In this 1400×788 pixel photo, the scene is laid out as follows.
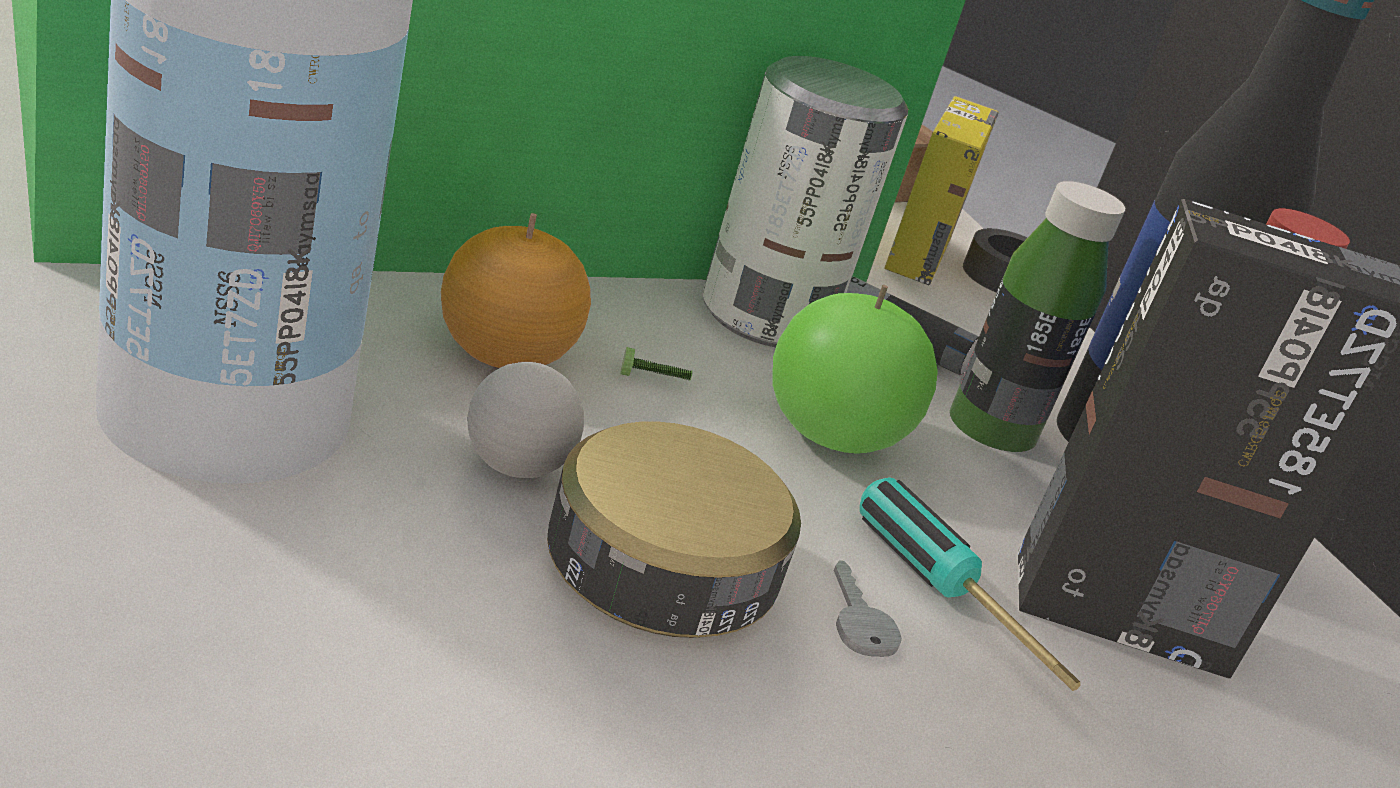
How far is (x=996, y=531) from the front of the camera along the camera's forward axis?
1.899 feet

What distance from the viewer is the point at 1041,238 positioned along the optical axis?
600mm

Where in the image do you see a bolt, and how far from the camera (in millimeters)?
(651, 366), 607 millimeters

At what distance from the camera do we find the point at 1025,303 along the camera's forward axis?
0.605 metres

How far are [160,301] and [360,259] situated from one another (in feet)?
0.210

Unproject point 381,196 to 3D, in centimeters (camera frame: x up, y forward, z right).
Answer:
(6.6, 47.1, -10.6)

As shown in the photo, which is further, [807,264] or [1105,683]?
[807,264]

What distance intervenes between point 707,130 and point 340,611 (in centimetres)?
30.9

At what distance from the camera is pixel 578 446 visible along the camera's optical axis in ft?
1.627

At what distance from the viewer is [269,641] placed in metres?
0.426

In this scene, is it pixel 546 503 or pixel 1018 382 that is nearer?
pixel 546 503

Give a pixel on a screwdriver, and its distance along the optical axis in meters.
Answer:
[940, 556], 0.524 meters

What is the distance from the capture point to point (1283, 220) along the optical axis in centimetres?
53.9

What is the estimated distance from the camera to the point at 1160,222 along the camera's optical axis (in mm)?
607

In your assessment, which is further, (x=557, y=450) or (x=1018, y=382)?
(x=1018, y=382)

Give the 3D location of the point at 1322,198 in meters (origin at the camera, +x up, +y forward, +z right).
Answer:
(0.143, 1.039, 0.457)

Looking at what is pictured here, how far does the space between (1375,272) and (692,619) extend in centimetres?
25.6

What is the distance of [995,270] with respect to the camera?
78.1cm

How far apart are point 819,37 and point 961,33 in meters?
3.756
